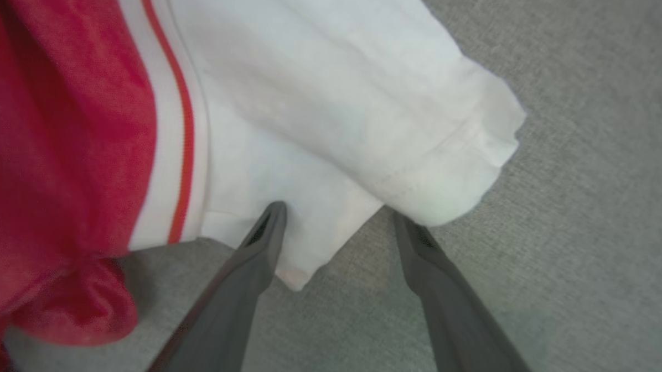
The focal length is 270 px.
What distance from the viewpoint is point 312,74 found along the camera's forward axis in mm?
81

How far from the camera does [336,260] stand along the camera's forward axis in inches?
3.90

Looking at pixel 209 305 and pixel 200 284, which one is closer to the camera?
pixel 209 305

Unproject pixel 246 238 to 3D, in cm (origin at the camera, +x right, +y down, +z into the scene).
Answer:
(-2.7, 1.7, 8.6)

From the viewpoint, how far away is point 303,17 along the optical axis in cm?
8.3

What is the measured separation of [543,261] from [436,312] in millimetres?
59

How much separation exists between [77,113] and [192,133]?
0.04 metres

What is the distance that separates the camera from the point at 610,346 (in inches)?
4.06

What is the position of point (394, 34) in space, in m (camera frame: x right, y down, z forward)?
(0.021, -0.049, 0.087)

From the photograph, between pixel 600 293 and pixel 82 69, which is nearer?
pixel 82 69

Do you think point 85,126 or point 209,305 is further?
point 85,126

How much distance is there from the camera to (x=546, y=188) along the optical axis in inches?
3.86

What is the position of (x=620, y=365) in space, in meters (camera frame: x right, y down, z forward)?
(0.118, 0.073, 0.104)

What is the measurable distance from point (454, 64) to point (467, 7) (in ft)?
0.08

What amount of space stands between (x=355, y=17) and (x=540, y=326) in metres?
0.13

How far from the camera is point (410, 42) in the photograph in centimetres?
8.8

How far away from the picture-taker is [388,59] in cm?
8.7

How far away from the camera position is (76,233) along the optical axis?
84 millimetres

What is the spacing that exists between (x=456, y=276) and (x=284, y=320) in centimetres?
6.4

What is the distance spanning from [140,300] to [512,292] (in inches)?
5.52

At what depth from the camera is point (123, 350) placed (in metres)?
0.10
